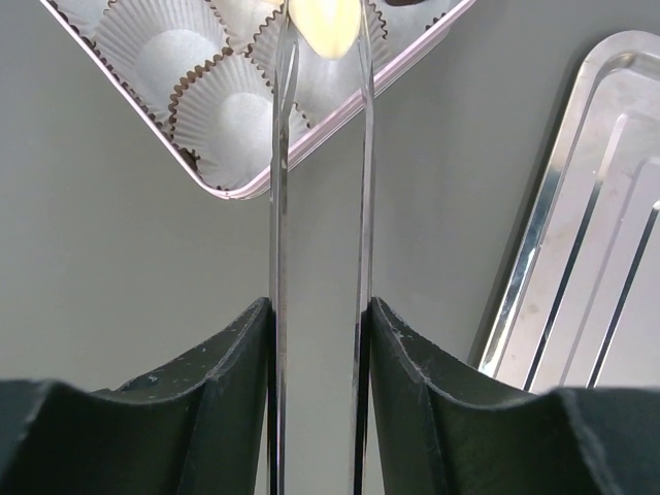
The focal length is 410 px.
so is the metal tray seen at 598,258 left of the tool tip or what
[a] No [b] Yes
a
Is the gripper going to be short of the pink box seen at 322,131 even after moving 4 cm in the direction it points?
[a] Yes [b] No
a
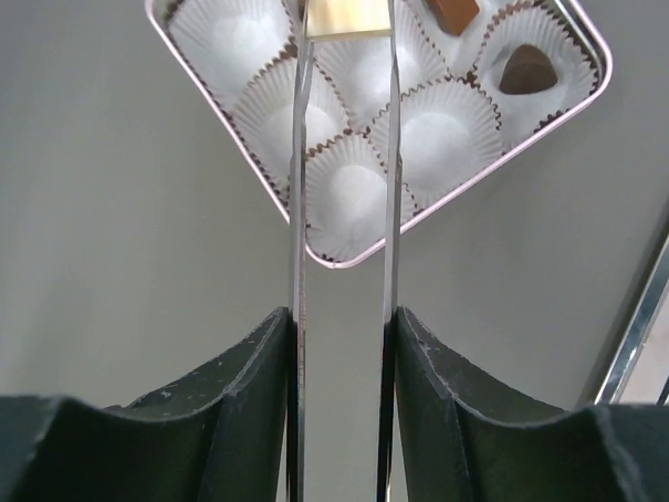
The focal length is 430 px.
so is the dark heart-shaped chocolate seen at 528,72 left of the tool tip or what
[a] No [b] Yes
a
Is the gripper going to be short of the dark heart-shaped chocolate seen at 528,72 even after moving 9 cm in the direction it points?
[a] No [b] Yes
b
